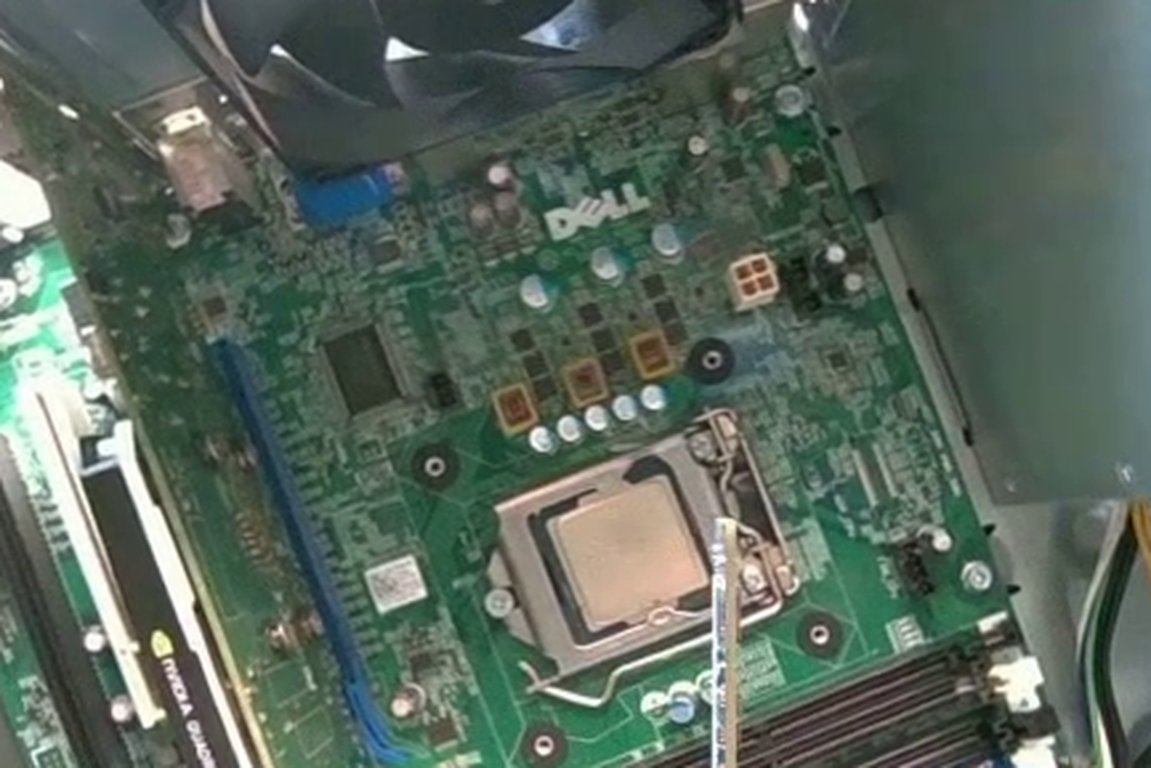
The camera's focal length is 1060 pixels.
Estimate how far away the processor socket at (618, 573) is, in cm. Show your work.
Physical size ≈ 7.1 cm
Endpoints: (508, 621), (769, 509)
Size in the image = √((769 − 508)² + (621 − 509)²) = 284 px
Depth = focal length × physical size / size in the image = 1060 × 7.1 / 284 = 26.5 cm
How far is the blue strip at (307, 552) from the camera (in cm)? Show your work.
Physical size ≈ 11.1 cm
Endpoints: (224, 338), (389, 762)
Size in the image = √((389 − 224)² + (762 − 338)²) = 455 px
Depth = focal length × physical size / size in the image = 1060 × 11.1 / 455 = 25.9 cm
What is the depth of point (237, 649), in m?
0.195
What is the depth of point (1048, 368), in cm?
22.5
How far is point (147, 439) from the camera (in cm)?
19.2
